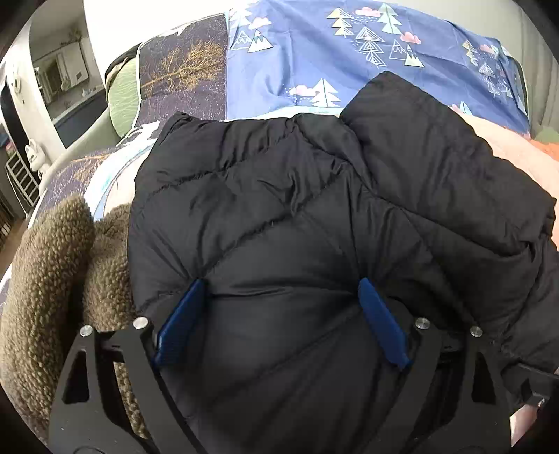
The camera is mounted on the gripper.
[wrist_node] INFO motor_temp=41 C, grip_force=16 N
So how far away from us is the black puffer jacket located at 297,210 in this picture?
135 millimeters
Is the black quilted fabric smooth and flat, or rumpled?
Rumpled
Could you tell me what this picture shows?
A two-fingered gripper with blue pads is at a shiny black quilted garment, with patterned fabrics behind it and a brown textured fabric on the left.
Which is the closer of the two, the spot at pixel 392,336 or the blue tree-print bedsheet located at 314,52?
The spot at pixel 392,336
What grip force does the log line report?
The log reports a grip force of 16 N.
